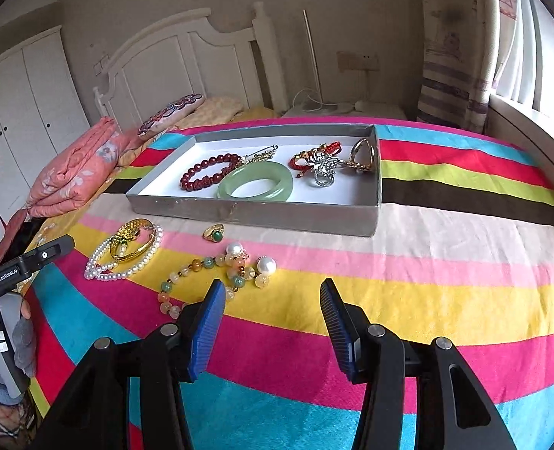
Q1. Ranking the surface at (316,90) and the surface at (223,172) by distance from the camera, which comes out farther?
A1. surface at (316,90)

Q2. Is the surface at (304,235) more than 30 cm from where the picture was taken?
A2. no

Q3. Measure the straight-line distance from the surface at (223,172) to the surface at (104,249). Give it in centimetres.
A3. 17.9

